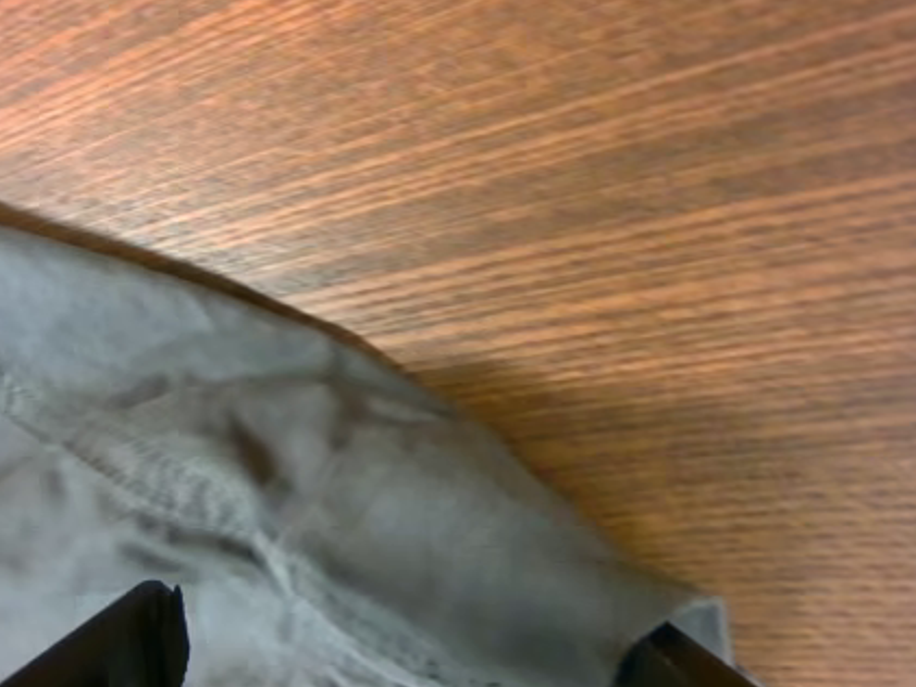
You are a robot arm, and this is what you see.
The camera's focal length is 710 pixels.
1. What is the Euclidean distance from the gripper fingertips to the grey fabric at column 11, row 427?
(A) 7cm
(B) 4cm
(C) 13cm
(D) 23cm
(C)
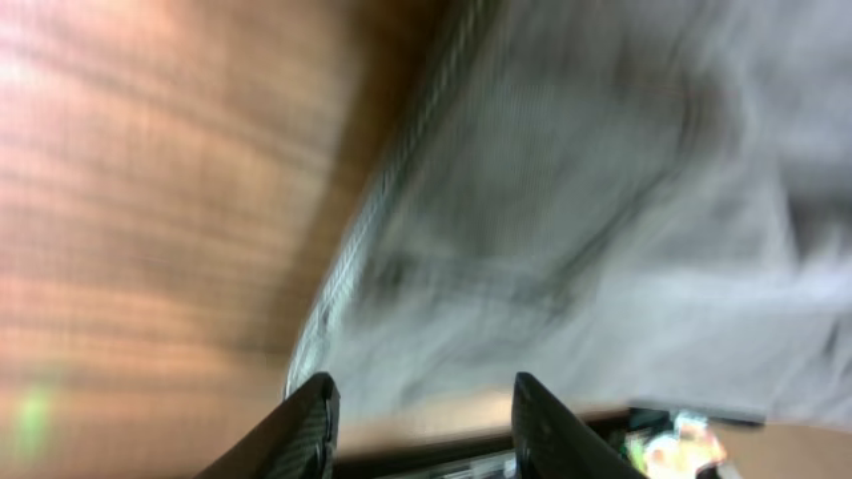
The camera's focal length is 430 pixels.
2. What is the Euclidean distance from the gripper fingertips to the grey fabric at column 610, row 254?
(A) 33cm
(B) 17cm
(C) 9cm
(C)
